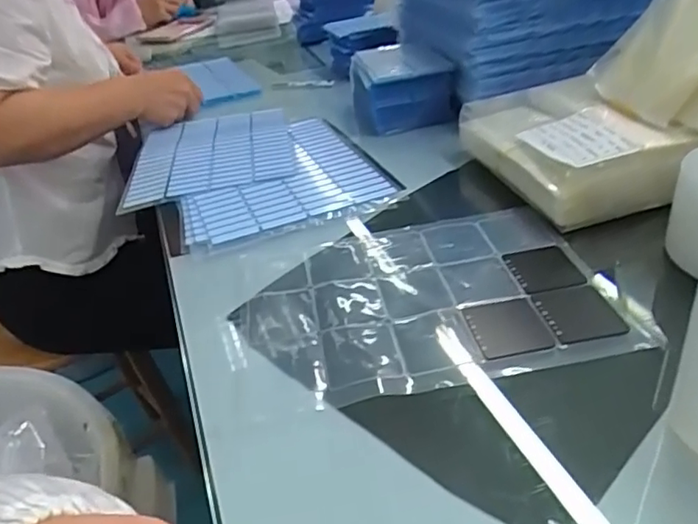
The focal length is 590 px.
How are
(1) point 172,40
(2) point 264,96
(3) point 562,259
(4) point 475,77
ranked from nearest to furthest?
1. (3) point 562,259
2. (4) point 475,77
3. (2) point 264,96
4. (1) point 172,40

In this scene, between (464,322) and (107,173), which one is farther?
(107,173)

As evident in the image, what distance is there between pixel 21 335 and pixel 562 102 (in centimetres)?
84.1

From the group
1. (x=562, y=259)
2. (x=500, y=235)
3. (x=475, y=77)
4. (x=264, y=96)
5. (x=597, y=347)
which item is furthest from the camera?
(x=264, y=96)

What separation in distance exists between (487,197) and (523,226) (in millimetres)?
120

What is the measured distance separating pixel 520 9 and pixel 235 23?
0.88m

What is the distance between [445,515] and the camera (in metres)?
0.31

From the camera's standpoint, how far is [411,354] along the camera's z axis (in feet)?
1.31

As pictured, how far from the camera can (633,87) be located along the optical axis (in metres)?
0.55

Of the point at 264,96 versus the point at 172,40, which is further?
the point at 172,40

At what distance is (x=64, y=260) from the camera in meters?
0.85

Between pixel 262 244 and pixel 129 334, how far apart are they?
1.639 feet

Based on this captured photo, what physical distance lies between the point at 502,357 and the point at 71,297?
0.71 meters

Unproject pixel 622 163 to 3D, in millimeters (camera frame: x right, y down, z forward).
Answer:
(224, -81, 484)

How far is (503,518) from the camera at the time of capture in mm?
299

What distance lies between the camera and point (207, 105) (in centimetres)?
89.0

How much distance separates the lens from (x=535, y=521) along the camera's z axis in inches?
11.59

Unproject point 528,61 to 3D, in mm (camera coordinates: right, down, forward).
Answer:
(200, -224, 661)

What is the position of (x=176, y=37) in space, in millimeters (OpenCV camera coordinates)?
(-387, -502, 1326)

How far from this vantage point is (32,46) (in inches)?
28.24

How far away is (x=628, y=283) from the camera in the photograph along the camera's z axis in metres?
0.54

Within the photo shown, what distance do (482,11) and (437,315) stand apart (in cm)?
34.6
